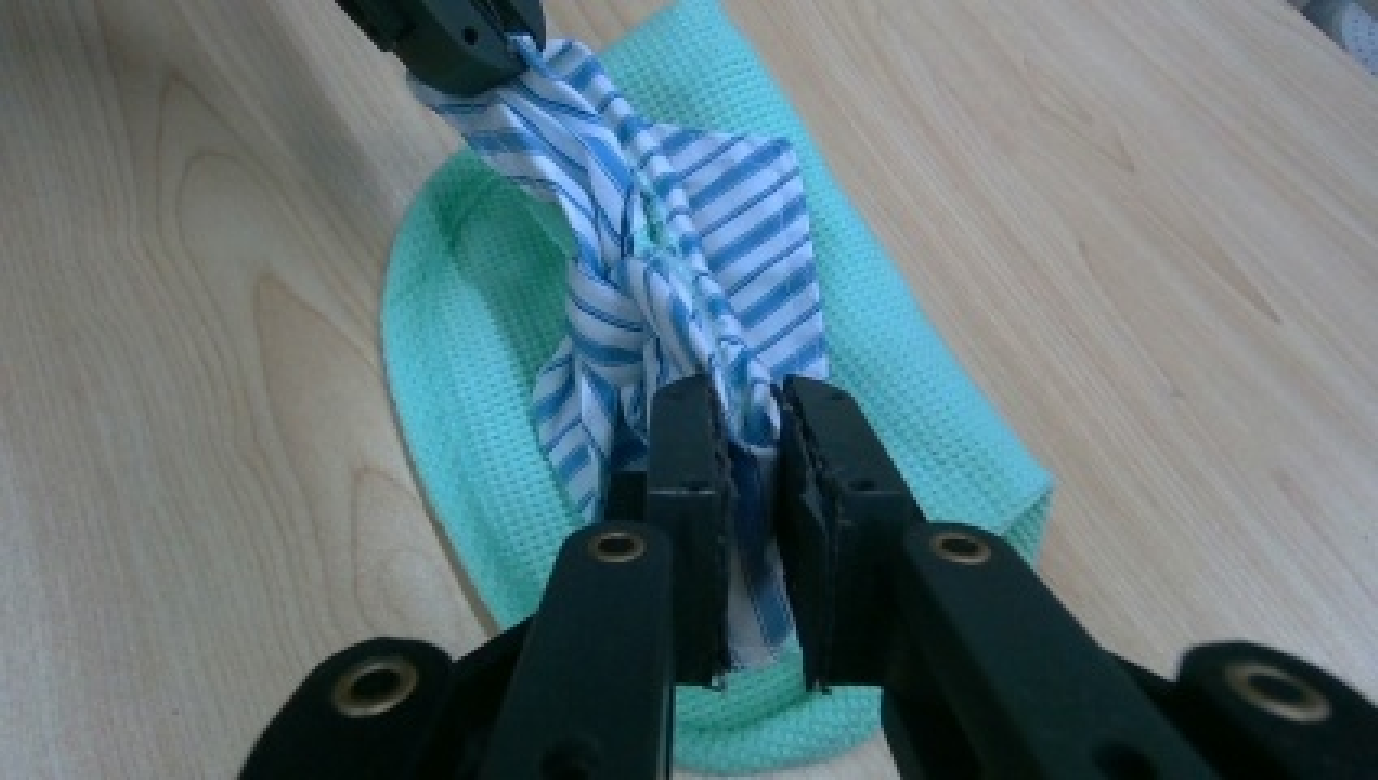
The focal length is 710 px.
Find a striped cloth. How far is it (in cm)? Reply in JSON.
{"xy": [690, 300], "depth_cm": 9.9}
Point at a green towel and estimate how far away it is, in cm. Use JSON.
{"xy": [476, 271], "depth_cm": 18.1}
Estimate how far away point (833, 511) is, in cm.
7.4
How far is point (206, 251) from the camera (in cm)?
16.8
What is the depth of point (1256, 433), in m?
0.214
